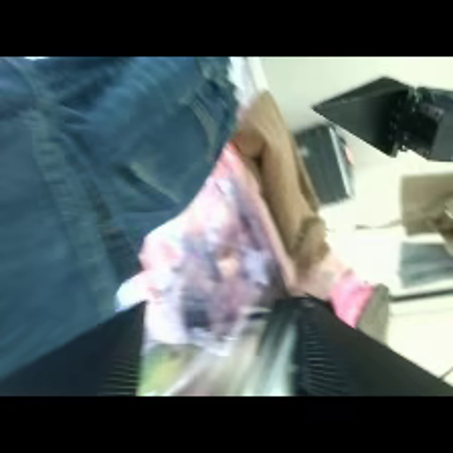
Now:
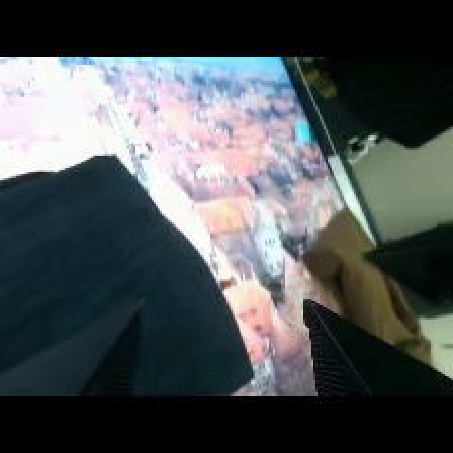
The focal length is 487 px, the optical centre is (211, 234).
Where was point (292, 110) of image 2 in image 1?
out of view
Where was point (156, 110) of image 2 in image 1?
out of view
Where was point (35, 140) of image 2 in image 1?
out of view
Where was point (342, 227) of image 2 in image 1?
[266, 110]
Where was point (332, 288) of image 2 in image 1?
[253, 166]
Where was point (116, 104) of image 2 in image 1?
out of view
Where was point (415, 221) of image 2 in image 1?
[296, 120]
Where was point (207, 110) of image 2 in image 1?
out of view
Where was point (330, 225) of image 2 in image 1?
[255, 107]
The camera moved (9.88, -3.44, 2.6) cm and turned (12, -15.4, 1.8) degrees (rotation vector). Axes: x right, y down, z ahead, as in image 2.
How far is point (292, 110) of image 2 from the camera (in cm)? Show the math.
Match in image 1: out of view, so can't triangulate
Depth ≈ 92.1 cm
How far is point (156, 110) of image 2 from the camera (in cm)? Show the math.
Match in image 1: out of view, so can't triangulate
Depth ≈ 61.3 cm
